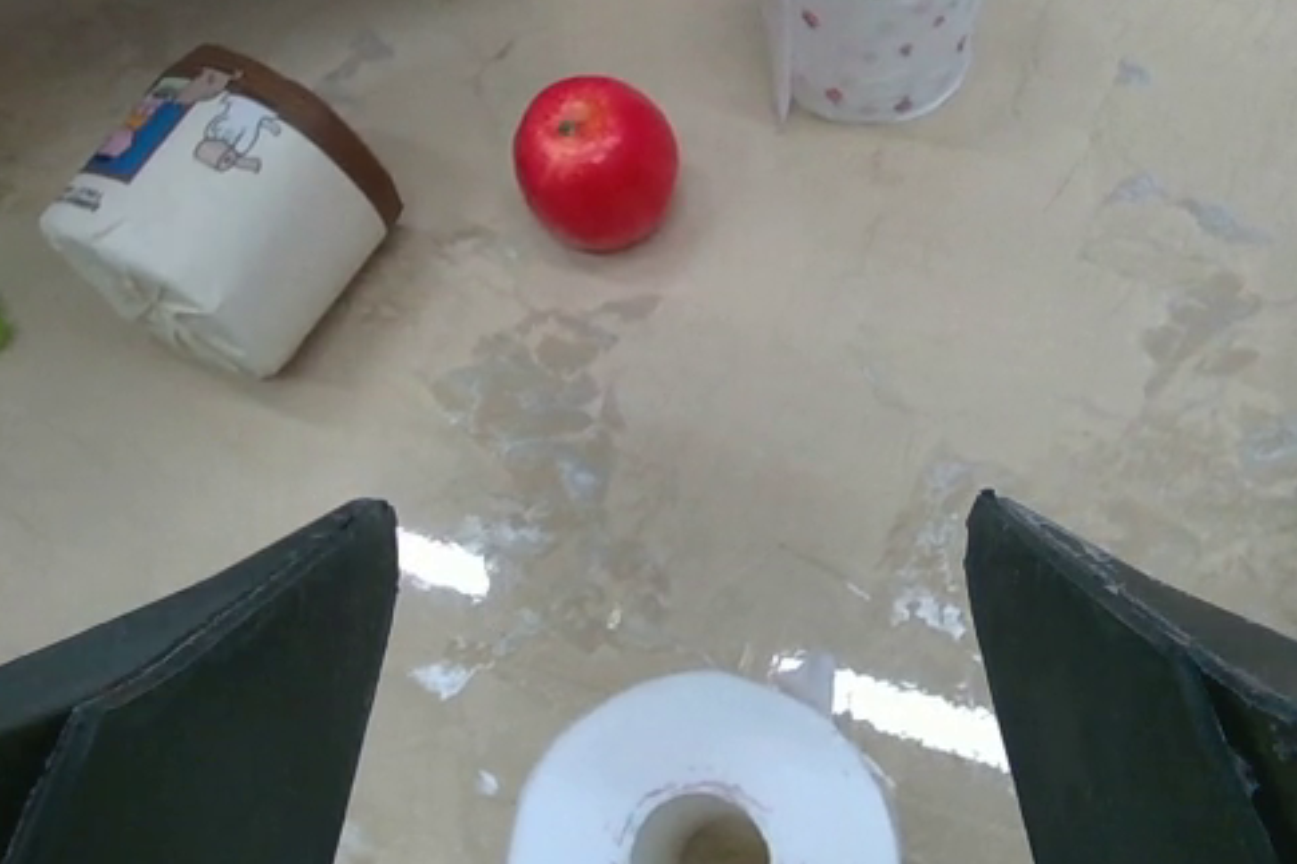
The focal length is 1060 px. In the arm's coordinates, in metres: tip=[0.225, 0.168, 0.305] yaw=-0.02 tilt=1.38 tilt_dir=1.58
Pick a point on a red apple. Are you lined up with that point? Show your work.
Red apple: at (597, 148)
Going straight down, the gripper lands at: (775, 746)
Gap right in the picture ≈ -0.071 m
Gap up in the picture ≈ 0.262 m
Picture right, in the arm's axes = (cos(yaw), sin(yaw)) = (cos(-0.02), sin(-0.02)) = (1.000, -0.020)
Picture up, in the arm's axes = (-sin(yaw), cos(yaw)) = (0.020, 1.000)
Move = gap right × picture right + gap up × picture up = -0.071 × (1.000, -0.020) + 0.262 × (0.020, 1.000) = (-0.066, 0.263) m
New position = tip + move = (0.225, 0.168) + (-0.066, 0.263) = (0.159, 0.431) m
Length of the move = √((-0.066)² + 0.263²) = 0.271 m
Lined up (within 0.02 m)? 0.271 ≥ 0.02, so no
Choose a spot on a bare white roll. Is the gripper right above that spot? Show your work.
Bare white roll: at (693, 752)
Going straight down, the gripper lands at: (775, 746)
Gap right in the picture ≈ -0.024 m
Gap up in the picture ≈ -0.001 m
Picture right, in the arm's axes = (cos(yaw), sin(yaw)) = (cos(-0.02), sin(-0.02)) = (1.000, -0.020)
Picture up, in the arm's axes = (-sin(yaw), cos(yaw)) = (0.020, 1.000)
Move = gap right × picture right + gap up × picture up = -0.024 × (1.000, -0.020) + (-0.001) × (0.020, 1.000) = (-0.024, -0.001) m
New position = tip + move = (0.225, 0.168) + (-0.024, -0.001) = (0.201, 0.167) m
Length of the move = √((-0.024)² + (-0.001)²) = 0.024 m
Lined up (within 0.02 m)? 0.024 ≥ 0.02, so no
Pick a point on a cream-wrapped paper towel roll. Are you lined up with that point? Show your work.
Cream-wrapped paper towel roll: at (233, 204)
Going straight down, the gripper lands at: (775, 746)
Gap right in the picture ≈ -0.222 m
Gap up in the picture ≈ 0.228 m
Picture right, in the arm's axes = (cos(yaw), sin(yaw)) = (cos(-0.02), sin(-0.02)) = (1.000, -0.020)
Picture up, in the arm's axes = (-sin(yaw), cos(yaw)) = (0.020, 1.000)
Move = gap right × picture right + gap up × picture up = -0.222 × (1.000, -0.020) + 0.228 × (0.020, 1.000) = (-0.217, 0.232) m
New position = tip + move = (0.225, 0.168) + (-0.217, 0.232) = (0.008, 0.400) m
Length of the move = √((-0.217)² + 0.232²) = 0.318 m
Lined up (within 0.02 m)? 0.318 ≥ 0.02, so no
